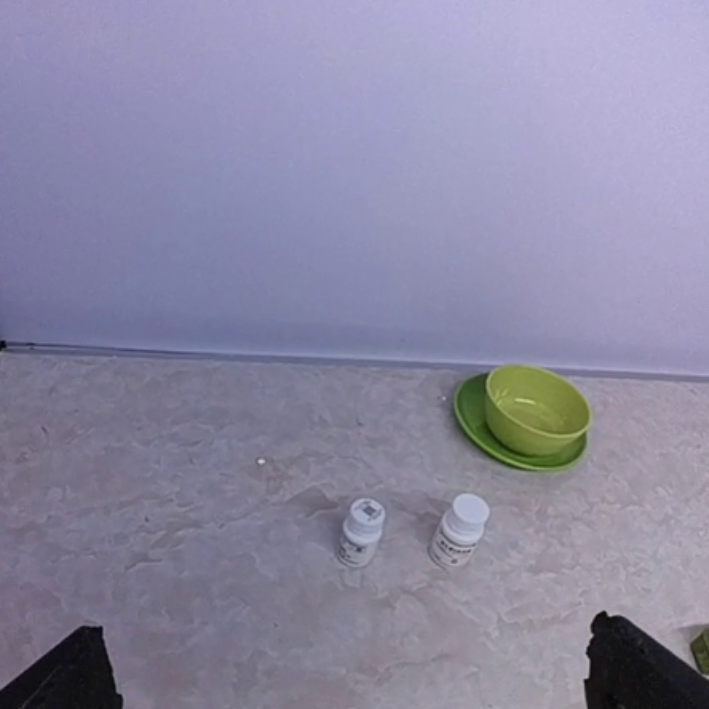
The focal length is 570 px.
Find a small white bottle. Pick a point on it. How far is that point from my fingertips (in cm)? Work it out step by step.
Where the fingertips would meet: at (350, 659), depth ~ 9.4 cm
Small white bottle: at (460, 530), depth ~ 39.9 cm
Forward = object depth - fingertip depth = 39.9 - 9.4 = 30.5 cm
Right of the fingertips ~ 8.5 cm
Down from the fingertips ~ 5.9 cm
Total distance = sqrt(forward**2 + right**2 + down**2) = sqrt(30.5**2 + 8.5**2 + 5.9**2) = 32.2 cm
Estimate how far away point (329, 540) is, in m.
0.430
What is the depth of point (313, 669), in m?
0.340
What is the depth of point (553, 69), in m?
0.480
